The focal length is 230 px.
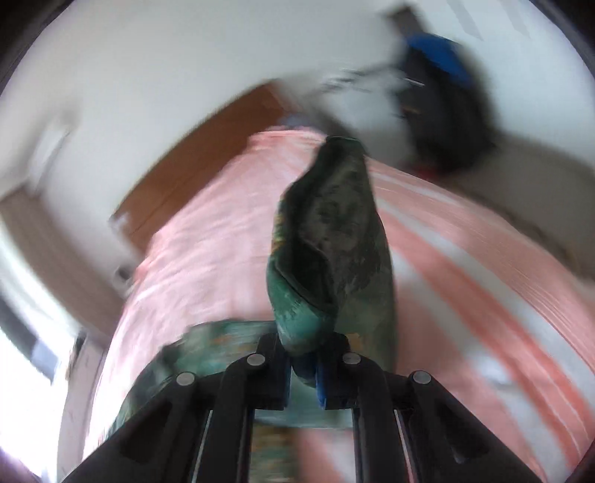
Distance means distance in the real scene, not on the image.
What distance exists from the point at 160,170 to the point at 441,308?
2020mm

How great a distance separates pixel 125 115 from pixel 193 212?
1.253m

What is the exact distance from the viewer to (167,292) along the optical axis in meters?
0.873

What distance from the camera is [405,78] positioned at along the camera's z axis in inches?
40.64

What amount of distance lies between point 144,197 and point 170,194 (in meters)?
0.278

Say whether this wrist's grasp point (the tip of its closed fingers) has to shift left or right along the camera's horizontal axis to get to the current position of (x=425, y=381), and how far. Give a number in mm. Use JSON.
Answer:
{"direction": "right", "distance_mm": 42}

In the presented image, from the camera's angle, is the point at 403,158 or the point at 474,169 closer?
the point at 474,169

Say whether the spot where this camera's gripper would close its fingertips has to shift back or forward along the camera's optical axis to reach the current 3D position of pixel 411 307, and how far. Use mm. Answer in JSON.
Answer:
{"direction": "forward", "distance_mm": 164}

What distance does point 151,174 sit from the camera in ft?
5.153

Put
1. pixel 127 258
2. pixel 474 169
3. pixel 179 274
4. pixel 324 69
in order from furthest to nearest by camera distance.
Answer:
pixel 127 258 → pixel 324 69 → pixel 474 169 → pixel 179 274

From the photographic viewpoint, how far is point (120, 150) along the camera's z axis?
146.3 cm

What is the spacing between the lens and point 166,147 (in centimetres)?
158.9

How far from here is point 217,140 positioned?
155.1cm

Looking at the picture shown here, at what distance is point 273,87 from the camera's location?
146.3cm

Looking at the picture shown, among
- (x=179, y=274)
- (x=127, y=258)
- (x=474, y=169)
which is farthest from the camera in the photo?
(x=127, y=258)

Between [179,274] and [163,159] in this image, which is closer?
[179,274]

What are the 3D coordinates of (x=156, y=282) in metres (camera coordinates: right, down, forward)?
(-0.741, 0.142, 1.050)

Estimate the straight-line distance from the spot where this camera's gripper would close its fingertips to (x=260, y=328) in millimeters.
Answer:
216

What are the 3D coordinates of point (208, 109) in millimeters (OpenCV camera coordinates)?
(-735, -1210, 1523)

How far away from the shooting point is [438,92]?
95.2cm

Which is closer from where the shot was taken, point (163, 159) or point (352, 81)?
point (352, 81)

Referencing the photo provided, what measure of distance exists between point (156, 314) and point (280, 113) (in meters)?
1.602

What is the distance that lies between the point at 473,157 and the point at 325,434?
1777 mm

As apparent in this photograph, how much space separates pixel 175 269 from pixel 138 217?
3.690 ft

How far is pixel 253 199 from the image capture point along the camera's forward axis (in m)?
1.098

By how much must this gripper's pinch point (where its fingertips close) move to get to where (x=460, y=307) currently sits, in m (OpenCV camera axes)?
(0.216, 0.033, 0.117)

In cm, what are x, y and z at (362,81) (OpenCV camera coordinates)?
(45.8, -122.3, 123.5)
